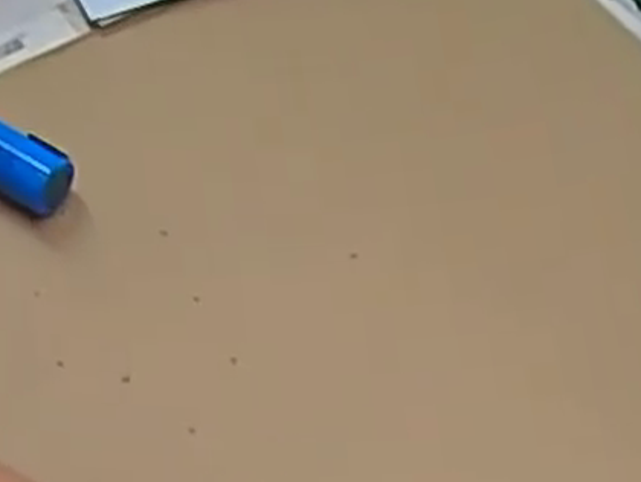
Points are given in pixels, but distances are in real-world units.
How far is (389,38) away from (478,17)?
0.131 ft

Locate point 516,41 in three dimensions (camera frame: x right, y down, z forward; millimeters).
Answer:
(87, -90, 547)

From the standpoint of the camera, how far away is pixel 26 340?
404mm

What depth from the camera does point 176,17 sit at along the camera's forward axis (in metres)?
0.50

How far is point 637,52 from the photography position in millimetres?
521

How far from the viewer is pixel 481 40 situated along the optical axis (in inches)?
21.68

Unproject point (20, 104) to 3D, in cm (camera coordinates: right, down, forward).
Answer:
(-12.2, -5.5, 47.9)

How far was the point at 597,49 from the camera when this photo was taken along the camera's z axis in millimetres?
532

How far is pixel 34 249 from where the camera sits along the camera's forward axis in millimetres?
423

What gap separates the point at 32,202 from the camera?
422 mm

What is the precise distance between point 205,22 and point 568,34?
15.9 centimetres

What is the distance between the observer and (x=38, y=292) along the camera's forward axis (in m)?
0.41

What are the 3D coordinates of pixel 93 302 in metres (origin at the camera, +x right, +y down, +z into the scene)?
(-0.079, 0.022, 0.416)

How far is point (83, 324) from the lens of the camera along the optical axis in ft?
1.34
